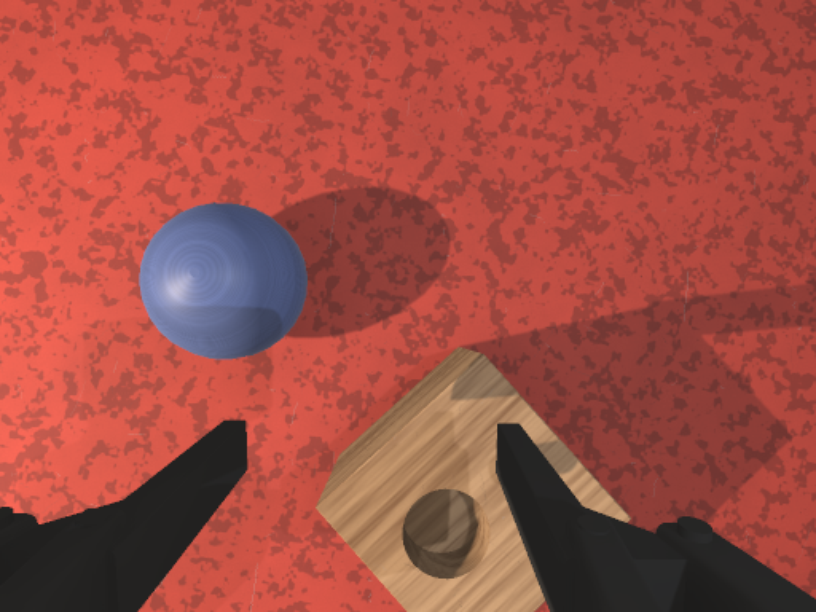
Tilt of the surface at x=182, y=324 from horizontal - 38°
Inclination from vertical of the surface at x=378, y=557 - 90°
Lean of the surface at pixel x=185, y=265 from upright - 81°
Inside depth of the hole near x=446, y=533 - 2 centimetres
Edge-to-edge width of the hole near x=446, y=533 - 3 centimetres
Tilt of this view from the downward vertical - 3°
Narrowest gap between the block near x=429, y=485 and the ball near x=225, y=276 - 6 centimetres
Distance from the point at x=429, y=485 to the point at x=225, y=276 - 10 centimetres
